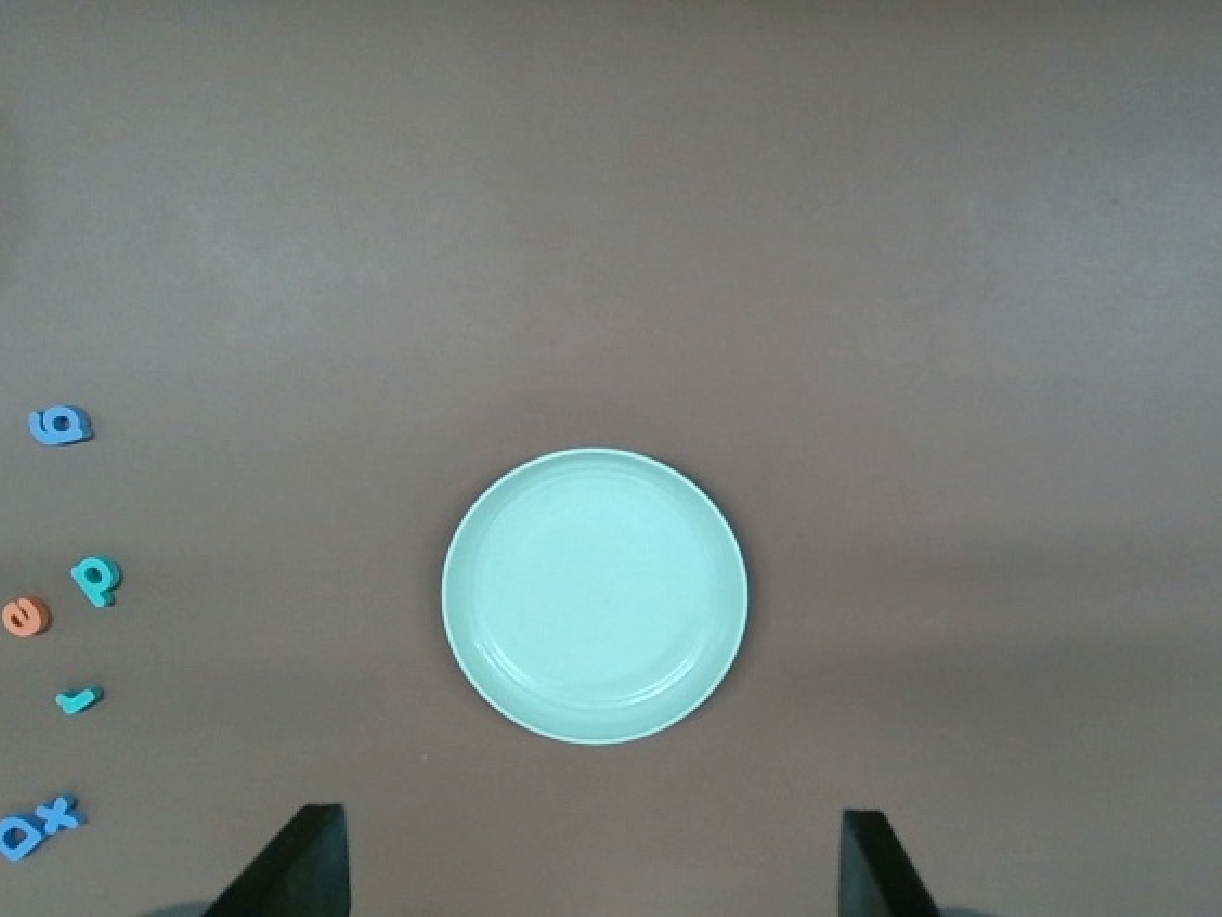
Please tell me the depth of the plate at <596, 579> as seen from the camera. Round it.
about 56 cm

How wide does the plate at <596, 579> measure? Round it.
about 20 cm

